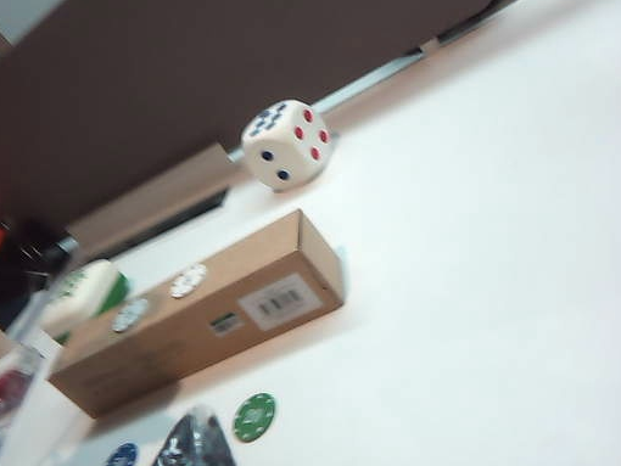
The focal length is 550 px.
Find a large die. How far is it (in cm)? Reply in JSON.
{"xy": [284, 146], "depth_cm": 64.4}
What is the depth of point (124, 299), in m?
0.74
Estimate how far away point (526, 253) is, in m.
0.38
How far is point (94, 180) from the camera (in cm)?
97.1
